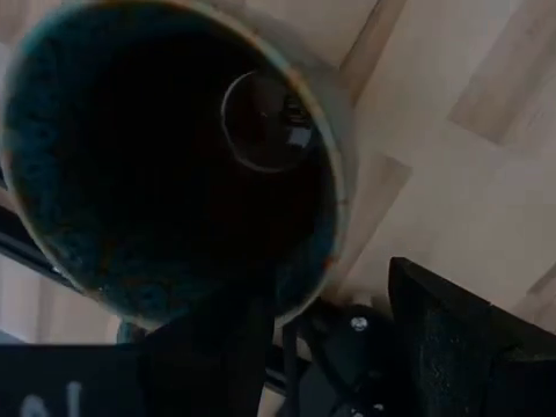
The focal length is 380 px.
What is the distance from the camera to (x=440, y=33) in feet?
0.526

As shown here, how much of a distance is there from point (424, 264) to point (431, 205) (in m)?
0.036

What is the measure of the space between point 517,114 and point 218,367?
17.4 cm

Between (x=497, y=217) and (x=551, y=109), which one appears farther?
(x=497, y=217)

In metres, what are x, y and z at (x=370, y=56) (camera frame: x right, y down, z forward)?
(0.043, -0.070, 0.171)

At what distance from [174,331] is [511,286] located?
0.650 ft

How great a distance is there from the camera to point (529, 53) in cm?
15.4

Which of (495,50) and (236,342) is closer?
(236,342)

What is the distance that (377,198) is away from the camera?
19.7 centimetres

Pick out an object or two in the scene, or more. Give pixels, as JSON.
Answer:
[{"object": "dark mug", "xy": [169, 156]}]

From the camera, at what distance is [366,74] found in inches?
6.87

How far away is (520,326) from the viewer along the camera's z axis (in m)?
0.063

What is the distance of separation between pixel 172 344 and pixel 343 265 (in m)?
0.166

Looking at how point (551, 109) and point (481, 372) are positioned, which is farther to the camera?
point (551, 109)

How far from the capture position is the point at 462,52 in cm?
16.1

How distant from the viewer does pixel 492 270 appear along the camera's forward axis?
0.196 m

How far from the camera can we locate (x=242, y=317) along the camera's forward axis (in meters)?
0.070

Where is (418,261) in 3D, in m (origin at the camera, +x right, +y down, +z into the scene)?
(0.079, 0.030, 0.204)
